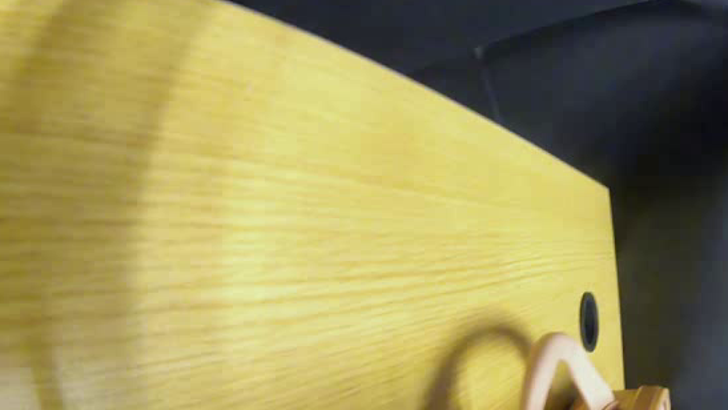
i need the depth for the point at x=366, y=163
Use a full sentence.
In this image, the depth of the point at x=366, y=163 is roughly 13.2 cm.
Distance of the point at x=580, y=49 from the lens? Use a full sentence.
The camera sees the point at x=580, y=49 at a depth of 41.3 cm.
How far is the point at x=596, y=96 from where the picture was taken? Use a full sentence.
The z-distance from the camera to the point at x=596, y=96 is 40.5 cm.
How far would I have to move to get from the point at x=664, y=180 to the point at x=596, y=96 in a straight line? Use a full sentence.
The segment joining the point at x=664, y=180 and the point at x=596, y=96 has a length of 13.4 cm.
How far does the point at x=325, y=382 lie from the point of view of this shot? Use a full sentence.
The point at x=325, y=382 lies at roughly 10.6 cm from the camera.
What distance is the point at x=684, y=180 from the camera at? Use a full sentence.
Relative to the camera, the point at x=684, y=180 sits at a depth of 33.2 cm.
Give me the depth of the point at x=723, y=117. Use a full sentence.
Seen from the camera, the point at x=723, y=117 lies at a depth of 30.5 cm.
